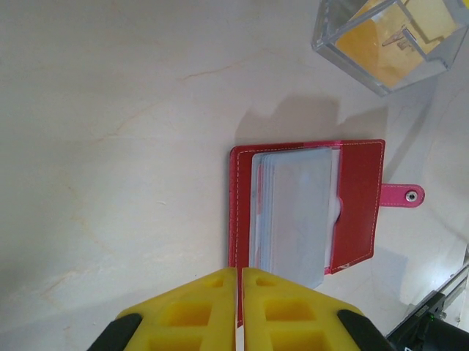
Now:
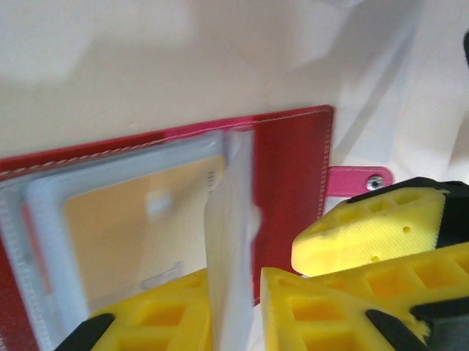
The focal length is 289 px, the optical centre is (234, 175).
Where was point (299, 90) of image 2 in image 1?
[364, 129]
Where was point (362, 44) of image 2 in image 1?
[399, 103]
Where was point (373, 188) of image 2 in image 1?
[410, 200]
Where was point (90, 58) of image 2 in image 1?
[285, 104]
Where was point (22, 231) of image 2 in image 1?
[257, 178]
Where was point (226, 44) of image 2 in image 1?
[332, 100]
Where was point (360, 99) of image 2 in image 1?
[398, 139]
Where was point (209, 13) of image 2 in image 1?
[327, 85]
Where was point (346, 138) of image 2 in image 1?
[390, 165]
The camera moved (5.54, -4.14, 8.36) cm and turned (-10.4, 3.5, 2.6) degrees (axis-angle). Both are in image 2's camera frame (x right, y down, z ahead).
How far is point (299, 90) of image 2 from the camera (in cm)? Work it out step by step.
In image 1: (364, 129)
Lens distortion: small
Without the rotation = (364, 129) rotated by (10.4, -3.5, -2.6) degrees = (346, 69)
Parallax in x = 346 - 299 = 47 px
Pixels from centre = 346 - 234 = 112 px
Depth = (focal length * move right - pixels from centre * move ahead) / parallax = (289 * 5.54 - 112 * 8.36) / 47 = (1601.06 - 936.32) / 47 = 664.74 / 47 = 14.1 cm
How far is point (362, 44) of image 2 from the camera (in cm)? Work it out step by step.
In image 1: (399, 103)
Lens distortion: small
Without the rotation = (399, 103) rotated by (10.4, -3.5, -2.6) degrees = (382, 40)
Parallax in x = 382 - 362 = 20 px
Pixels from centre = 382 - 234 = 148 px
Depth = (focal length * move right - pixels from centre * move ahead) / parallax = (289 * 5.54 - 148 * 8.36) / 20 = (1601.06 - 1237.28) / 20 = 363.78 / 20 = 18.2 cm
